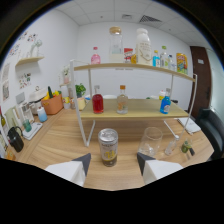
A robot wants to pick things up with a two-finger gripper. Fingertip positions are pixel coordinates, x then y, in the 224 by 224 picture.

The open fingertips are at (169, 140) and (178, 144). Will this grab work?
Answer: No

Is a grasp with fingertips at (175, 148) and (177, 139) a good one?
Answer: Yes

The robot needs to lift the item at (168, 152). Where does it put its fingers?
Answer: [[171, 138], [176, 146]]

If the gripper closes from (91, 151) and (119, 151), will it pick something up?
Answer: No

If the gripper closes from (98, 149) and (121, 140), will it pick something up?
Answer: Yes

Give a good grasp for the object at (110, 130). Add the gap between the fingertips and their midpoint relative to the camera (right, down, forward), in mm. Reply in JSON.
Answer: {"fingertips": [[96, 142], [120, 141]], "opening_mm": 73, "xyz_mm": [-10, 86, 246]}

